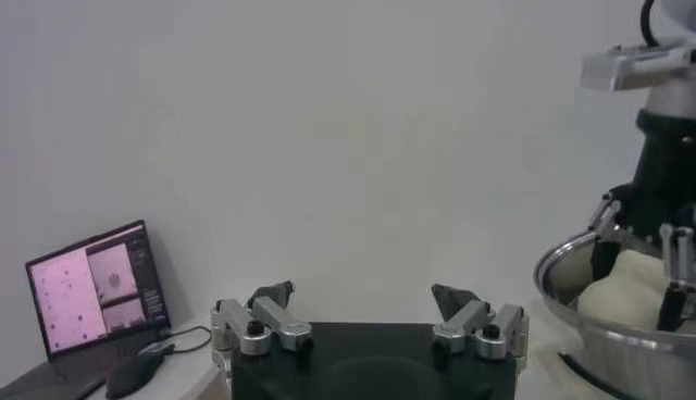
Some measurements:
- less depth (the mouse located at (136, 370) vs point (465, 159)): The mouse located at (136, 370).
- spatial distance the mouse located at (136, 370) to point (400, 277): 0.49 m.
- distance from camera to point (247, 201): 0.79 m.
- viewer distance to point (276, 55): 0.74 m.
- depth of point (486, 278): 0.70 m.
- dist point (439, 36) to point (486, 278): 0.47 m.
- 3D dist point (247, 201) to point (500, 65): 0.58 m.
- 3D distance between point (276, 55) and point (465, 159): 0.44 m.
